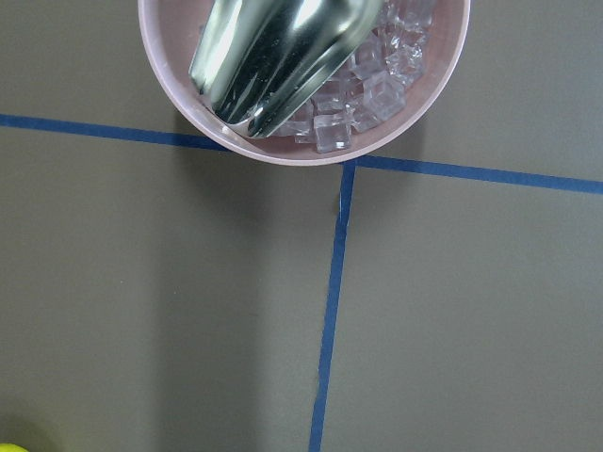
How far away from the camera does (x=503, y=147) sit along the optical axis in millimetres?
359

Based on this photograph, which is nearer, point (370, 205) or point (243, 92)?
point (243, 92)

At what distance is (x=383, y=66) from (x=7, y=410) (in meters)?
0.425

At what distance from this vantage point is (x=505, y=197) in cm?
36.0

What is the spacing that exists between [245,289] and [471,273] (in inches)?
7.48

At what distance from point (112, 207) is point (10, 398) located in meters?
0.191

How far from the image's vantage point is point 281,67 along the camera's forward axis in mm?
287

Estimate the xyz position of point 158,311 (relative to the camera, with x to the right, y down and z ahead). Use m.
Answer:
(-0.123, 0.074, 0.372)

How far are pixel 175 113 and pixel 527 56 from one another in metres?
0.294

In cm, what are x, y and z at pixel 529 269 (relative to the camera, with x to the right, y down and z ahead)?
(18.8, 3.8, 36.3)

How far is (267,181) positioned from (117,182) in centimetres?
12.7

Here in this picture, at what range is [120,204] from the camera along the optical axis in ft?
1.213

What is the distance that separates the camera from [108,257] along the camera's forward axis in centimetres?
37.2

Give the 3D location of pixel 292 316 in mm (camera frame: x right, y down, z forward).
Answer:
(-9, 78, 369)

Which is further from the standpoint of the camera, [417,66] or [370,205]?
[370,205]

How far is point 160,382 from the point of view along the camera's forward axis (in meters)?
0.375

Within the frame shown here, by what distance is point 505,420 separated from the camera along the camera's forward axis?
368 mm

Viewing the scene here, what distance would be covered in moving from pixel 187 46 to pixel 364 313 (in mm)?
249

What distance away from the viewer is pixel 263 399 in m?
0.373

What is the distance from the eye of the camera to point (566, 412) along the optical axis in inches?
14.43

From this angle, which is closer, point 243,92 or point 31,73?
point 243,92
